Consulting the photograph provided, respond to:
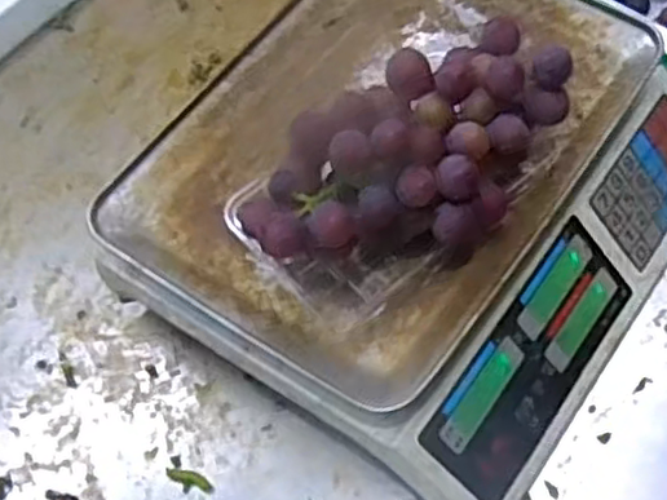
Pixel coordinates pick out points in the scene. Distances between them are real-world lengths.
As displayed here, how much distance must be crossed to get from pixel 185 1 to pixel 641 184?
0.452 metres

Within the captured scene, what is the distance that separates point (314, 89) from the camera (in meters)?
0.601

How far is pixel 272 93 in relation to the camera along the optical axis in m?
0.599

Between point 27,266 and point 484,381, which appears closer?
point 484,381

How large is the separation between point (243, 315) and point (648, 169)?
29.9cm

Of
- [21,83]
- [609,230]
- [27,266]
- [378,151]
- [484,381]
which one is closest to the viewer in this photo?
[378,151]

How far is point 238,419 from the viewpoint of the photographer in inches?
23.62

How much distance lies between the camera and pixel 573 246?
555 mm

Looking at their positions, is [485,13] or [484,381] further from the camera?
[485,13]

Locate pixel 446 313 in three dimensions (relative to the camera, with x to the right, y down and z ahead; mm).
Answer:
(66, 37, 498)

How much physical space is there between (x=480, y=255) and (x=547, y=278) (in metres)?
0.054

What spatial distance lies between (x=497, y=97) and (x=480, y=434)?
0.197 m

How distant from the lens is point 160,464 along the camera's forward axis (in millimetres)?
588

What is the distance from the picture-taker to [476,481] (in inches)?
19.88

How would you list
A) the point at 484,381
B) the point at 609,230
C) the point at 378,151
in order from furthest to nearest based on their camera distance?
the point at 609,230 → the point at 484,381 → the point at 378,151

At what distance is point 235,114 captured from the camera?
1.946ft

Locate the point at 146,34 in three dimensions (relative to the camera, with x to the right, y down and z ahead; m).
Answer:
(-0.161, -0.189, 0.806)

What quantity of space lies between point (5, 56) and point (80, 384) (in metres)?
0.338

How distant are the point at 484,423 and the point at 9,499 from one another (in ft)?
1.042

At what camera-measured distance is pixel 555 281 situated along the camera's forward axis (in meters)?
0.545

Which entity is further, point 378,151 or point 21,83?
point 21,83

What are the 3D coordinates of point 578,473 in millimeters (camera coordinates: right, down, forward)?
(159, 145, 544)

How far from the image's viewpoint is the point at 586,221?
55.9 cm
